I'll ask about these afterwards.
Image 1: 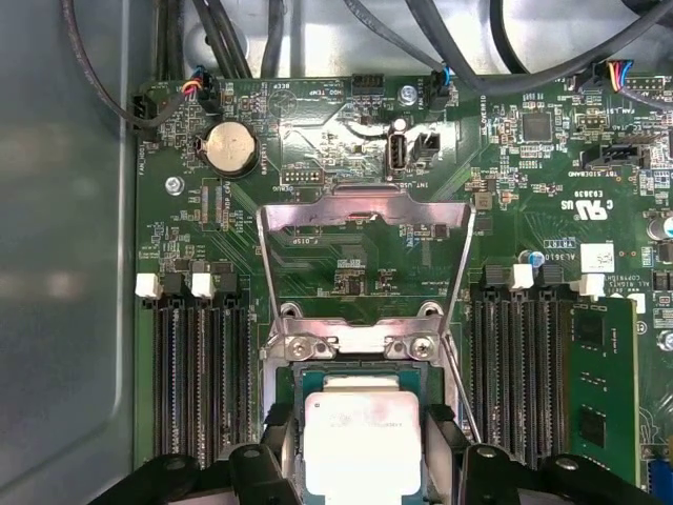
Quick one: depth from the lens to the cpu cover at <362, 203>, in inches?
6 in

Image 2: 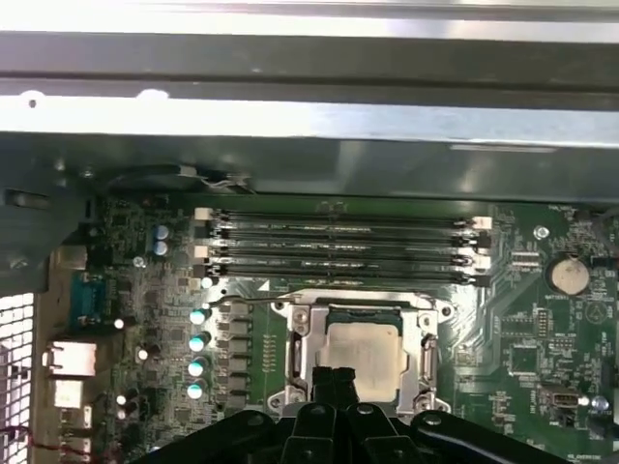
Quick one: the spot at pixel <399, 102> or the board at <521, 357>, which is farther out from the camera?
the board at <521, 357>

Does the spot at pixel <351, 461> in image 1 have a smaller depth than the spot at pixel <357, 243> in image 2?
yes

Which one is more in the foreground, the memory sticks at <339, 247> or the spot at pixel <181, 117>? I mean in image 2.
the spot at pixel <181, 117>

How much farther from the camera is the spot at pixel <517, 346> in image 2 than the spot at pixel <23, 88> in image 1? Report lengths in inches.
4 in

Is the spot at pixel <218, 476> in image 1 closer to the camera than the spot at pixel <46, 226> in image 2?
yes

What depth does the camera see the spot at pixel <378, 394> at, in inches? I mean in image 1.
6 in

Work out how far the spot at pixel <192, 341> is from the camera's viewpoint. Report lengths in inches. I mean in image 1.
6 in

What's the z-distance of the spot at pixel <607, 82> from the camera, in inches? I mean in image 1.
6 in

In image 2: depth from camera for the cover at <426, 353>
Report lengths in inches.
8 in

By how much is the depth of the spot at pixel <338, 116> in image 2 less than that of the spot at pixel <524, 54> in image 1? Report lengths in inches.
4 in

